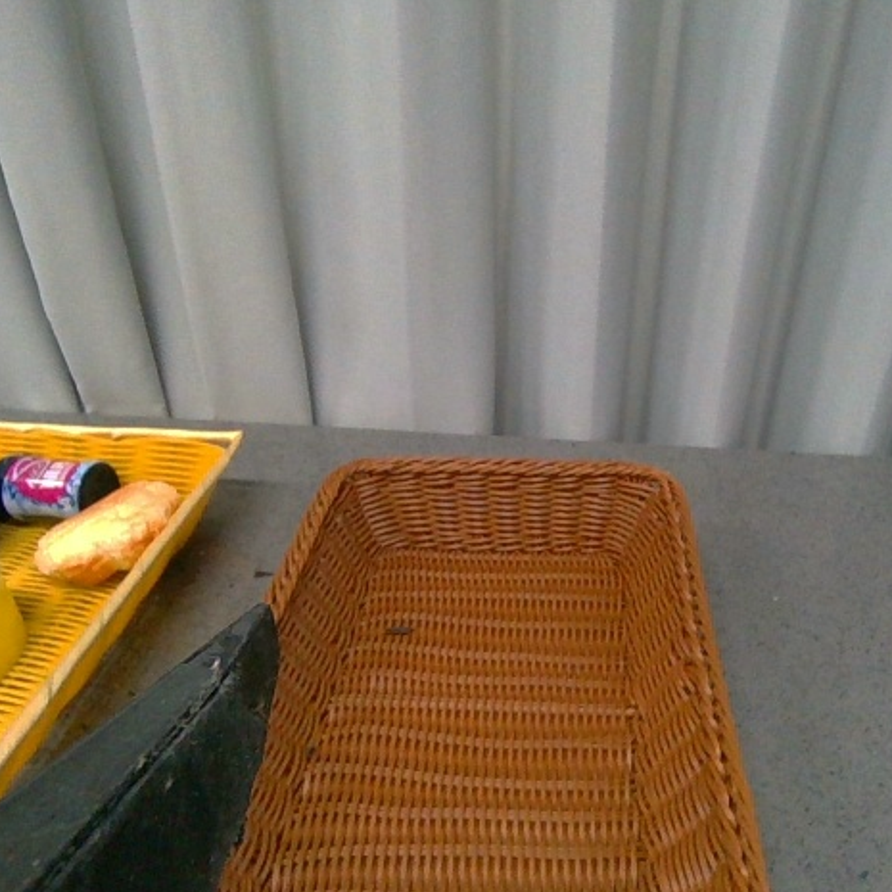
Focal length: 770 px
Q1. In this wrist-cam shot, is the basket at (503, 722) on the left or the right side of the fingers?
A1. left

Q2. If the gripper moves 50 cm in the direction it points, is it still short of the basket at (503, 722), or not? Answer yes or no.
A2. no

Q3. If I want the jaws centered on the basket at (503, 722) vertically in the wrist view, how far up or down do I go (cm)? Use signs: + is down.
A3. 26.0

